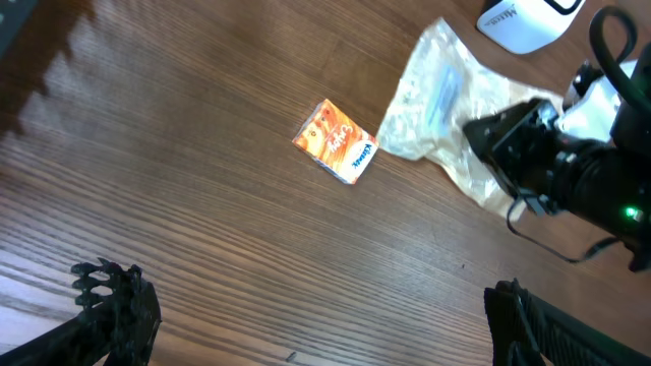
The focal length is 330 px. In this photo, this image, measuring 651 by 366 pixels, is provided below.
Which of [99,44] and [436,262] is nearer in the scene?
[99,44]

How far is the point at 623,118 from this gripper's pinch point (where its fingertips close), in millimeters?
233

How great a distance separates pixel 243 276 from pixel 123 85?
20.6 centimetres

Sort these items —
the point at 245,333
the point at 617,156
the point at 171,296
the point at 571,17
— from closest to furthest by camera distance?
1. the point at 617,156
2. the point at 171,296
3. the point at 245,333
4. the point at 571,17

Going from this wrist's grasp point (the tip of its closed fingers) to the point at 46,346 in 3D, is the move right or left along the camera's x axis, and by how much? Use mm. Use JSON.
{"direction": "left", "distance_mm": 51}

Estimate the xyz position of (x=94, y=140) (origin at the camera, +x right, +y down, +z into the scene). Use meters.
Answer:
(-0.199, -0.037, 0.280)

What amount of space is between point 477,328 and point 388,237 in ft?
0.64

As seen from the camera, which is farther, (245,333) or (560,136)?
(245,333)

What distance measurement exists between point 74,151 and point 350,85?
10.38 inches

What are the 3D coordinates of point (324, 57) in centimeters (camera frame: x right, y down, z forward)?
(-0.1, -13.2, 34.5)

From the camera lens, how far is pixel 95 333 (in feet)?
0.23

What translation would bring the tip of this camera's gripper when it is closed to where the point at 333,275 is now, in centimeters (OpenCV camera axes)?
(0.8, 6.6, 26.7)

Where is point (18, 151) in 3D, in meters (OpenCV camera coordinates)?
(-0.248, -0.026, 0.263)

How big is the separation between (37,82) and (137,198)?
0.12 metres

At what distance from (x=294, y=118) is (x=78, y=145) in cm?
19.0

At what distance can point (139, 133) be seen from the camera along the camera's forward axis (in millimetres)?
291

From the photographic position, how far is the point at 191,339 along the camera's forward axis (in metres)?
0.32

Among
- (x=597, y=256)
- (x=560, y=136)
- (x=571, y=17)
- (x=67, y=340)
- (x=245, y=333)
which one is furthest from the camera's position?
(x=597, y=256)

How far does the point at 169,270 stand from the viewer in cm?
30.7

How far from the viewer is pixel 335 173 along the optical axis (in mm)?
356

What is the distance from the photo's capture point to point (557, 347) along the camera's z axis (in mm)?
68

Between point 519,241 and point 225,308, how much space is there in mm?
391

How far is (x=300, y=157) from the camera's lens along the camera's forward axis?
0.34m

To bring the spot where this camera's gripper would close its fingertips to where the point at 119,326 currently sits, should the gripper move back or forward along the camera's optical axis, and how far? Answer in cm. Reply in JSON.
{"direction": "back", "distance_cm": 1.7}

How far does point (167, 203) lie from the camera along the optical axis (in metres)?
0.30

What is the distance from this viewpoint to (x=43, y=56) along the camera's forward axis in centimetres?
26.5
